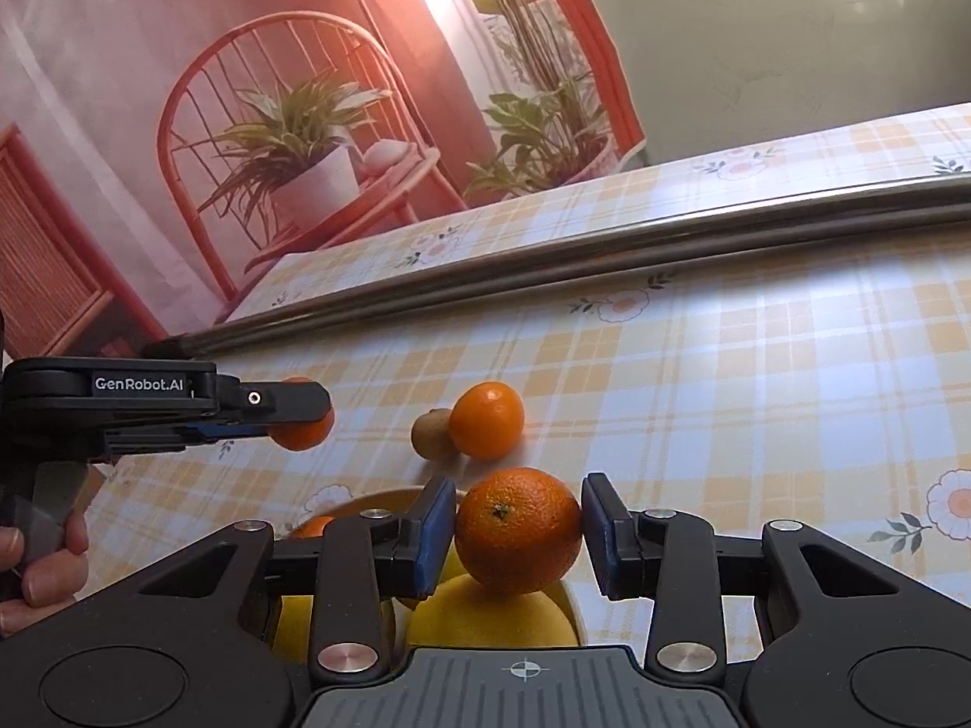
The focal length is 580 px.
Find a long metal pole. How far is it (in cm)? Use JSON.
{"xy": [521, 269], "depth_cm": 37.3}
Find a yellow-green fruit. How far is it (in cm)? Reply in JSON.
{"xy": [465, 613], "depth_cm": 15.8}
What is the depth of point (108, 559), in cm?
36.6
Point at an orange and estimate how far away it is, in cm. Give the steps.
Pixel: (516, 523)
Endpoints: (517, 468), (517, 593)
Size in the image = 593 - 468 = 125 px
True size ≈ 3.0 cm
Distance = focal length · true size / size in the image = 580 · 3.0 / 125 = 13.9 cm
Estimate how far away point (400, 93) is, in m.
0.86
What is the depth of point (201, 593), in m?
0.07
